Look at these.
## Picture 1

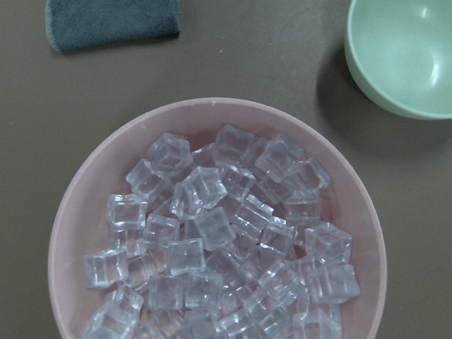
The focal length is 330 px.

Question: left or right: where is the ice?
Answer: Left.

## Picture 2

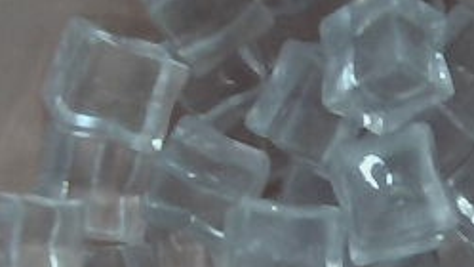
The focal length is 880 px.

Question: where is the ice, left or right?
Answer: Left.

